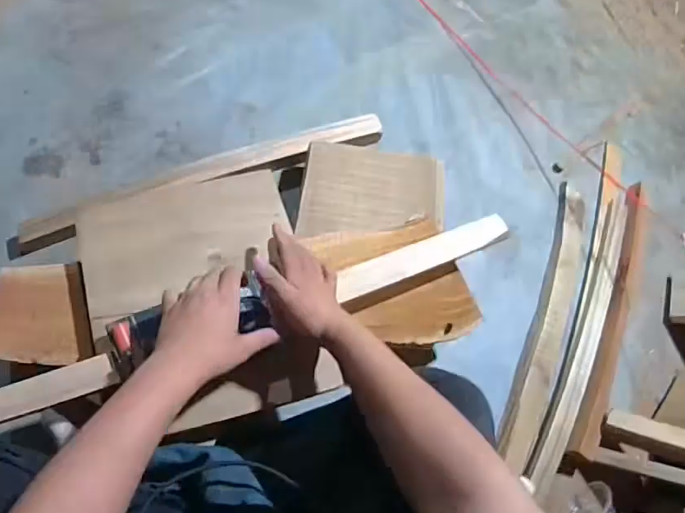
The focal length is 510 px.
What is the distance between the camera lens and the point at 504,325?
0.849 metres

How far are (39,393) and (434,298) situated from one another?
54.8cm

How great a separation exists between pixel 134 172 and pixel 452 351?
609mm

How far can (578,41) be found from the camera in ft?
4.100

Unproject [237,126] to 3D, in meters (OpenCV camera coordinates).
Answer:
(-0.189, -0.237, 0.889)

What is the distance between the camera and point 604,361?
840 millimetres

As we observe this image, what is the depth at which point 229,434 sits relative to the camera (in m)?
0.611

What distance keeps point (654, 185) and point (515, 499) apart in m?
1.057

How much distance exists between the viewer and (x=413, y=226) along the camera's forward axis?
2.545 ft

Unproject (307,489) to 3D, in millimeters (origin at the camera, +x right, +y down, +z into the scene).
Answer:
(-33, 247, 496)

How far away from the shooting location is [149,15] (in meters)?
0.988

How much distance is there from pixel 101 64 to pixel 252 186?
49.7 cm

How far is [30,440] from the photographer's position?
0.611 meters

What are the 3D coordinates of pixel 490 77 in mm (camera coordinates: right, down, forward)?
(346, -412, 1084)

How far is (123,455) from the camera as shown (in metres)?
0.353

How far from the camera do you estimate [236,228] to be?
68.5 centimetres
